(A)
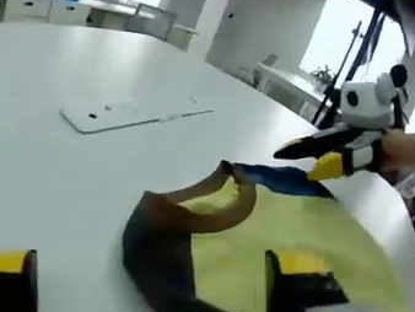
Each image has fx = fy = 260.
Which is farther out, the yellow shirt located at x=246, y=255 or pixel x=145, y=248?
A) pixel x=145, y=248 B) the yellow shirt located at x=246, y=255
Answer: B) the yellow shirt located at x=246, y=255
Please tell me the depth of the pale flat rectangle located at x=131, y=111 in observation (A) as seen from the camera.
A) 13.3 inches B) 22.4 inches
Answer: A) 13.3 inches
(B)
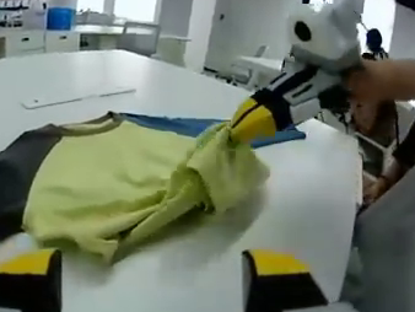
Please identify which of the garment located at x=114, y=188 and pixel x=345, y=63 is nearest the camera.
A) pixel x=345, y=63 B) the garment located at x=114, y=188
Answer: A) pixel x=345, y=63
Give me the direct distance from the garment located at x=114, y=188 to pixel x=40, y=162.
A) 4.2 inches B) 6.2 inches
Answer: A) 4.2 inches
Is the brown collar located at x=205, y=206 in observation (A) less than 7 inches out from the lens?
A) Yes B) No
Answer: B) No
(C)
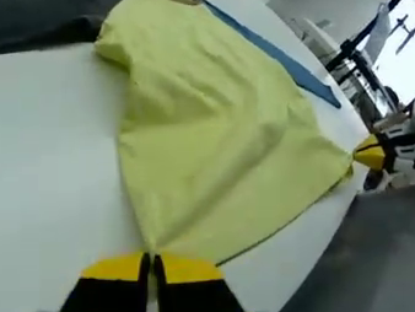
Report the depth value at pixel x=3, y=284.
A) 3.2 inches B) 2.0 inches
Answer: A) 3.2 inches
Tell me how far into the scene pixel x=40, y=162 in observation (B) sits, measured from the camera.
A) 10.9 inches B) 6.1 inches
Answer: A) 10.9 inches
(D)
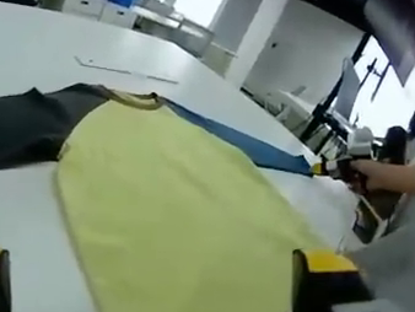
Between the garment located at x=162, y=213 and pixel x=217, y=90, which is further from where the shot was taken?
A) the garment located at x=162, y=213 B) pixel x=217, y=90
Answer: B) pixel x=217, y=90
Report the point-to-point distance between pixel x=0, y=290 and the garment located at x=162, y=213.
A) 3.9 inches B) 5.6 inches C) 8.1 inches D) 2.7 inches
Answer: C) 8.1 inches
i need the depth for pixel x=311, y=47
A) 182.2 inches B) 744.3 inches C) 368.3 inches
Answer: A) 182.2 inches
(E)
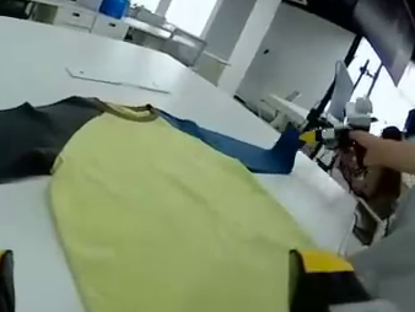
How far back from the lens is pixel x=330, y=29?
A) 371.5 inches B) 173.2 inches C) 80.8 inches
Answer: B) 173.2 inches
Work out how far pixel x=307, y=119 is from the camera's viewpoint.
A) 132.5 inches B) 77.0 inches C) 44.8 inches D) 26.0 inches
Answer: C) 44.8 inches
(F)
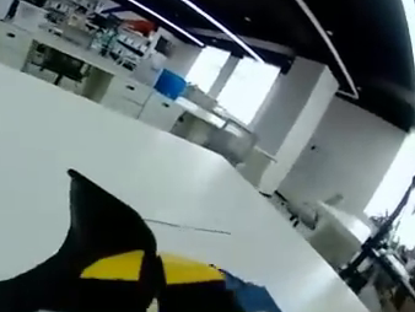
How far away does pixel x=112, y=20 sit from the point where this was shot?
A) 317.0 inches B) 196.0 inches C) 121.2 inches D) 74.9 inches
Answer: B) 196.0 inches
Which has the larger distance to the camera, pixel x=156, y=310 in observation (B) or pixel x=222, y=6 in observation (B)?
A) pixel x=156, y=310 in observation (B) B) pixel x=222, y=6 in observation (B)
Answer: B) pixel x=222, y=6 in observation (B)
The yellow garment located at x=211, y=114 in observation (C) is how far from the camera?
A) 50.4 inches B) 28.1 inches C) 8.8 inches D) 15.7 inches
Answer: C) 8.8 inches
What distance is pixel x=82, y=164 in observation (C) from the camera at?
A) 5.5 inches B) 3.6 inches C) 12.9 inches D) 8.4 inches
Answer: A) 5.5 inches
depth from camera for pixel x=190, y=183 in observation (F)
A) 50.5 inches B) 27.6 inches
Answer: B) 27.6 inches
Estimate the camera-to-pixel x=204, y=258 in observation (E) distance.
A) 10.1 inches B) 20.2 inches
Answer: A) 10.1 inches
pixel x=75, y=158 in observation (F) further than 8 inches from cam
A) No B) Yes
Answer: B) Yes
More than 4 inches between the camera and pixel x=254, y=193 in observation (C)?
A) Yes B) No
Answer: A) Yes
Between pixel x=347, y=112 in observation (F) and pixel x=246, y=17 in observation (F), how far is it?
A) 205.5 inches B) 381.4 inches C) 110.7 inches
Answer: C) 110.7 inches
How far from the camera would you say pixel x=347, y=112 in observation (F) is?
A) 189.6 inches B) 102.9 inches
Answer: A) 189.6 inches
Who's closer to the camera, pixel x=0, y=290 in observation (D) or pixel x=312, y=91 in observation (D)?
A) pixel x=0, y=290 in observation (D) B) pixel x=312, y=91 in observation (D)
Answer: A) pixel x=0, y=290 in observation (D)
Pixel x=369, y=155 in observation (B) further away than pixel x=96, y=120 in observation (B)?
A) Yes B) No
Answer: A) Yes
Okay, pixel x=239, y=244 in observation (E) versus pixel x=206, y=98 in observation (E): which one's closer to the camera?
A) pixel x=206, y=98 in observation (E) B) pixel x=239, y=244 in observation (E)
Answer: B) pixel x=239, y=244 in observation (E)
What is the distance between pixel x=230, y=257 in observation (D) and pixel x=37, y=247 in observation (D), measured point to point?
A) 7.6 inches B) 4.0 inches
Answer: A) 7.6 inches
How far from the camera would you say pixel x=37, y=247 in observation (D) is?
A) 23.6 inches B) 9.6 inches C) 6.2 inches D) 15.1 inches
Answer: C) 6.2 inches
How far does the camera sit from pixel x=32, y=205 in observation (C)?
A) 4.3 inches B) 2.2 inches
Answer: A) 4.3 inches
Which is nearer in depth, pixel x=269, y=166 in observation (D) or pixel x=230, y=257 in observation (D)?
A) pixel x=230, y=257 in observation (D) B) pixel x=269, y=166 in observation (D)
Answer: A) pixel x=230, y=257 in observation (D)
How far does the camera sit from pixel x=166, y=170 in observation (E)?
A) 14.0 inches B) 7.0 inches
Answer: A) 14.0 inches
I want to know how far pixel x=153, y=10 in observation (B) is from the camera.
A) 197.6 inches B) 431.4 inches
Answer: A) 197.6 inches
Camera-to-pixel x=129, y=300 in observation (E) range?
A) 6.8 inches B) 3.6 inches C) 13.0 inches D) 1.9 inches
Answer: A) 6.8 inches
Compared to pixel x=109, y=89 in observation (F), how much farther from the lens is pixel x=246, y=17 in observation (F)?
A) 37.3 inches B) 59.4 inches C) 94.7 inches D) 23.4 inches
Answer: C) 94.7 inches
